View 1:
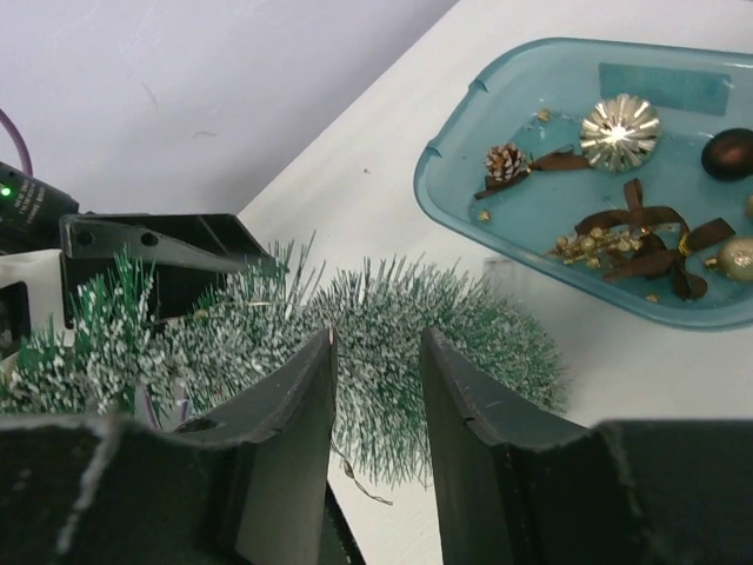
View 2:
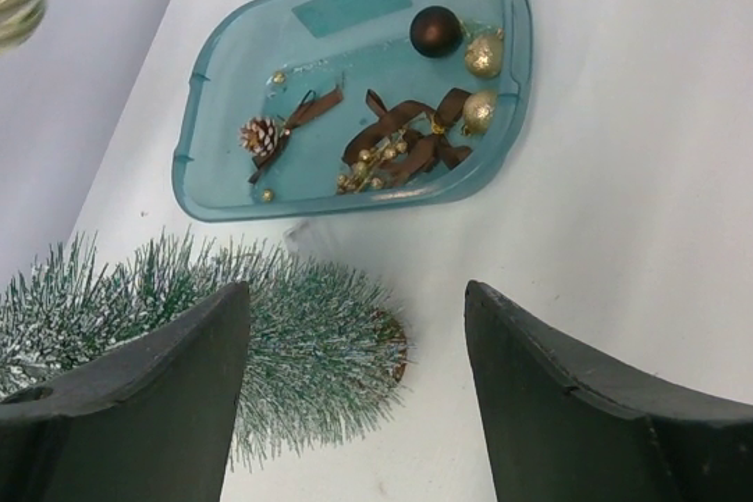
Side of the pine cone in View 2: left.
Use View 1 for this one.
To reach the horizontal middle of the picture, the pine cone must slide left.
